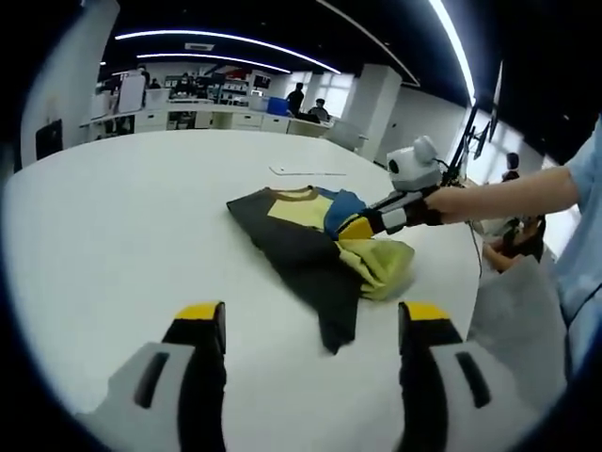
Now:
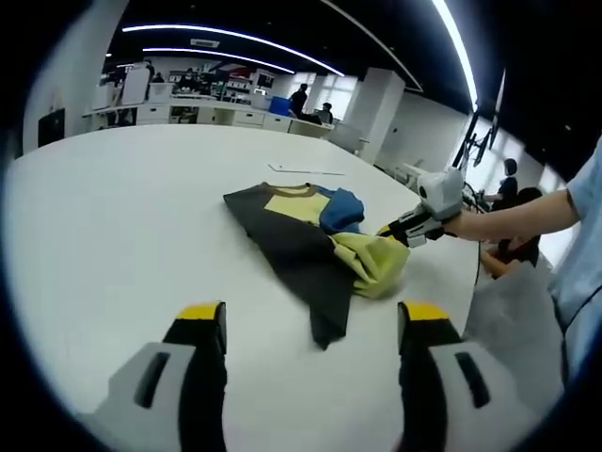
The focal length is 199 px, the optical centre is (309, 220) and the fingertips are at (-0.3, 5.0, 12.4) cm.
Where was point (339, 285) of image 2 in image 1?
[346, 290]
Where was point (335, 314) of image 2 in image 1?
[343, 318]
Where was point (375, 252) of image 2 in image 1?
[380, 256]
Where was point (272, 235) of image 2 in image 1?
[277, 242]
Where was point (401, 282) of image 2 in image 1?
[406, 284]
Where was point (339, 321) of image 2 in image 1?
[348, 326]
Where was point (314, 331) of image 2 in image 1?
[324, 337]
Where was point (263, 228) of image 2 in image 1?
[268, 235]
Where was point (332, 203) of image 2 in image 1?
[335, 206]
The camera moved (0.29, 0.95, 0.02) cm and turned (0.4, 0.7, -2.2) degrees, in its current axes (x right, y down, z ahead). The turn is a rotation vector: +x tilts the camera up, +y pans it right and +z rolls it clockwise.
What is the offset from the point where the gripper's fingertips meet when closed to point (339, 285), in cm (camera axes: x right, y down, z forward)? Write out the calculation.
Same point in image 1: (346, 290)
Lens distortion: small
With the camera's turn undone = (346, 290) rotated by (-0.4, -0.7, 2.2) degrees = (341, 293)
Shift in y = 293 - 285 = 8 px, too small to triangulate
Depth: about 23.7 cm
Right of the camera: about 3.7 cm
Down from the camera: about 8.1 cm
Offset = (right, down, depth) - fingertips = (3.7, 8.1, 23.7) - (-0.3, 5.0, 12.4) = (4.0, 3.1, 11.3) cm
Between the fingers? no
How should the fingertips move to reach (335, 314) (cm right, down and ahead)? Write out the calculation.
Same point in image 1: (343, 318)
Lens distortion: small
With the camera's turn undone = (343, 318) rotated by (-0.4, -0.7, 2.2) degrees = (337, 321)
Shift in y = 321 - 314 = 7 px, too small to triangulate
Depth: about 20.3 cm
Right of the camera: about 2.8 cm
Down from the camera: about 10.4 cm
Offset = (right, down, depth) - fingertips = (2.8, 10.4, 20.3) - (-0.3, 5.0, 12.4) = (3.1, 5.4, 7.9) cm
Between the fingers? no
